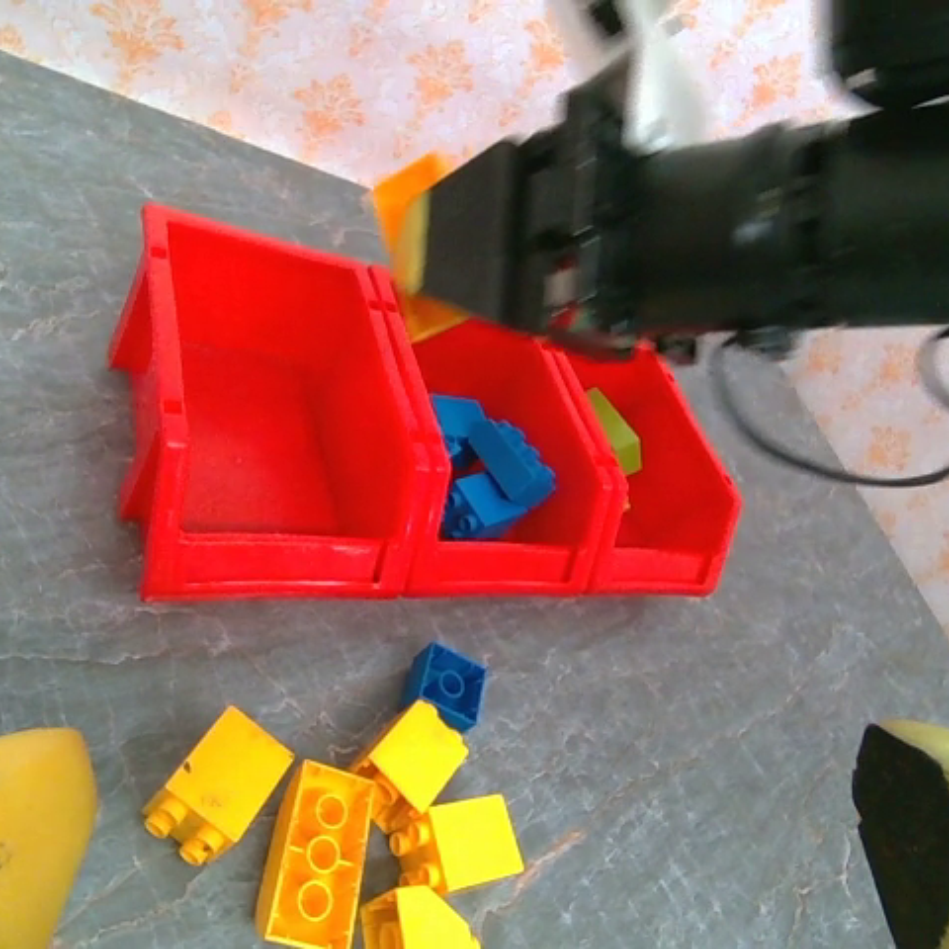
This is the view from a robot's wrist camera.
* **EE-frame delta to the orange plastic lego brick @ <313, 878> (inches):** 2.2 to the left, 7.2 down, 4.7 forward
* **remaining end effector advance to the blue brick @ <443, 677> (inches):** 8.6
* **fingertip-to-blue brick @ <443, 677> lateral offset (inches):** 0.5 to the left
